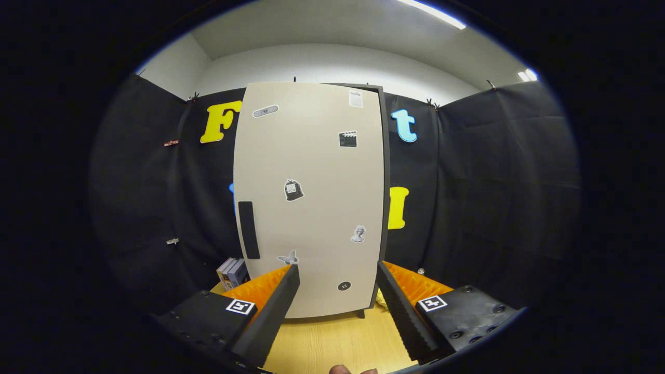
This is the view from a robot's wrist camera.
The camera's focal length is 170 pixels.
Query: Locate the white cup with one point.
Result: can't see any white cup
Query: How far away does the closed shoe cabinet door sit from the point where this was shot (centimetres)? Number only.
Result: 34.0
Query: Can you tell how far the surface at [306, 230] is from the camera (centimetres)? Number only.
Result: 33.8
